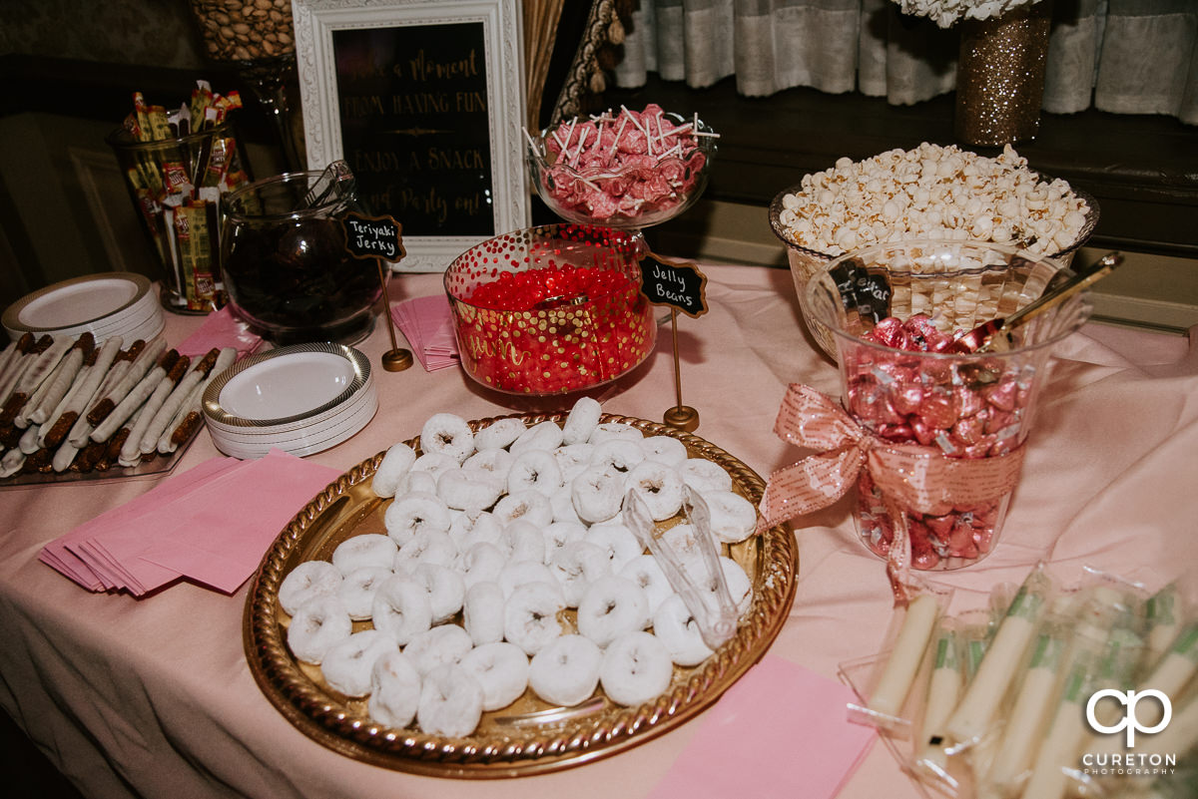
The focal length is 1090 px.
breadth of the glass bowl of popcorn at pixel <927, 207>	30.0 cm.
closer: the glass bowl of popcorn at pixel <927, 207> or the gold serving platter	The gold serving platter.
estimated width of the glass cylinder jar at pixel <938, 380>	15.3 cm.
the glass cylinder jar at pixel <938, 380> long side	24.4 cm.
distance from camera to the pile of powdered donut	81.7 cm.
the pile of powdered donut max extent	36.1 cm.
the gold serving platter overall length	37.0 cm.
